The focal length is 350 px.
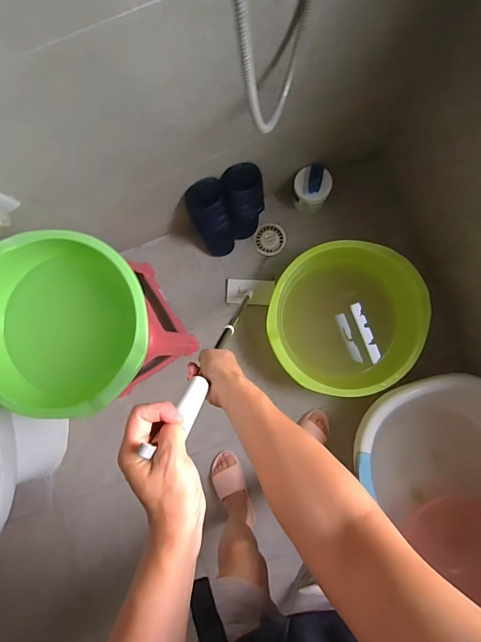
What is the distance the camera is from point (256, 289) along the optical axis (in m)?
1.15

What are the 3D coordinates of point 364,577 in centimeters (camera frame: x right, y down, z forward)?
(8.6, 17.7, 24.0)

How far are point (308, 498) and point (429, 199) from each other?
107.6 centimetres

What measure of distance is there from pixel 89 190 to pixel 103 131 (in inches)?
7.92

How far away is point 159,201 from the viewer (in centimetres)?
97.9

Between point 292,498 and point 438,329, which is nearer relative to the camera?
point 292,498

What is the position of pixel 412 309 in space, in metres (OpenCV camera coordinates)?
(0.506, -0.034, 1.024)

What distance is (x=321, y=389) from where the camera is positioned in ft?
3.40

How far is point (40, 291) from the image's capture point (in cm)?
83.0

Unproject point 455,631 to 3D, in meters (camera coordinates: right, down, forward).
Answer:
(0.113, 0.163, 0.184)

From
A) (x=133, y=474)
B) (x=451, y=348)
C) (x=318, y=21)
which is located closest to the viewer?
(x=133, y=474)

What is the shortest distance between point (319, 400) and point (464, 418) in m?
0.43

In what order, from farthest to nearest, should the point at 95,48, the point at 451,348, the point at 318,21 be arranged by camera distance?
the point at 451,348 > the point at 318,21 > the point at 95,48

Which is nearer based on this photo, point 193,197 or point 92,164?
point 92,164

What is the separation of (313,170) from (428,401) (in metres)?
0.80

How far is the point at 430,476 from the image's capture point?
3.698 feet

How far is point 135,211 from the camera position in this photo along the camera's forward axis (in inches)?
38.62

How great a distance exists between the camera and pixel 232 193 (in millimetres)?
996

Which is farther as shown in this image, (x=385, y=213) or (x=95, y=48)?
(x=385, y=213)

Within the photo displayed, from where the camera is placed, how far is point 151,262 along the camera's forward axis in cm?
121.0

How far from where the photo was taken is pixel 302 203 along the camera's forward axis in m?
1.14

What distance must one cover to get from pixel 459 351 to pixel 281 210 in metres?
0.76

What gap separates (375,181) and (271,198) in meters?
0.40
